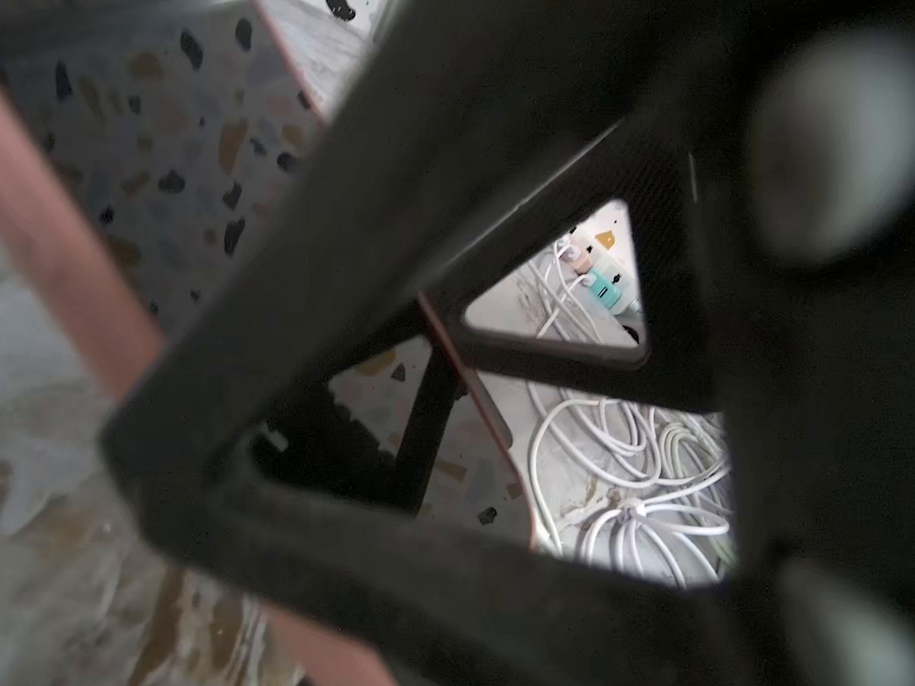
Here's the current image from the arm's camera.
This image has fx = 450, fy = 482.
**What's the spacing between the jaw tips and the pink-cased phone at (362, 680)?
(A) 109 millimetres (B) 47 millimetres (C) 72 millimetres**
(B) 47 millimetres

